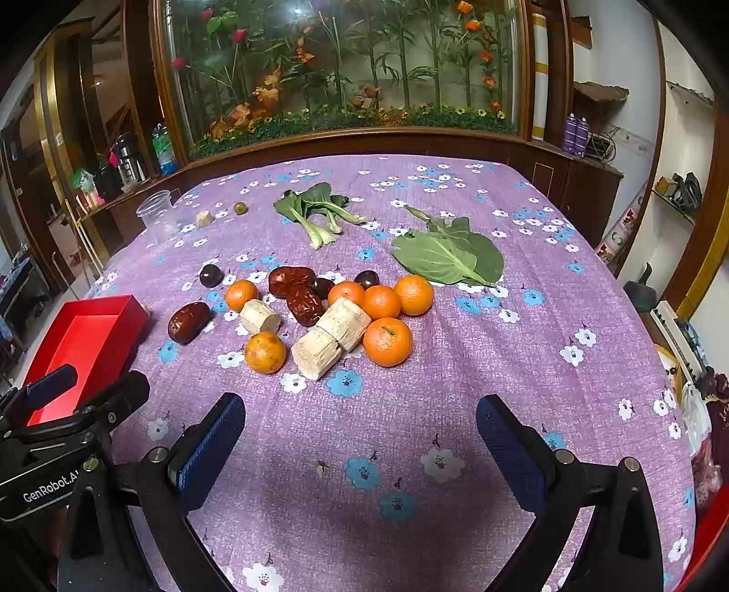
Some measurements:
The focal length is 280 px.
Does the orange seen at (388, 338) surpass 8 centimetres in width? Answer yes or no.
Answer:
No.
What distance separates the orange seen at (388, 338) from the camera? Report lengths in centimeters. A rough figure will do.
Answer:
Depth: 20 centimetres.
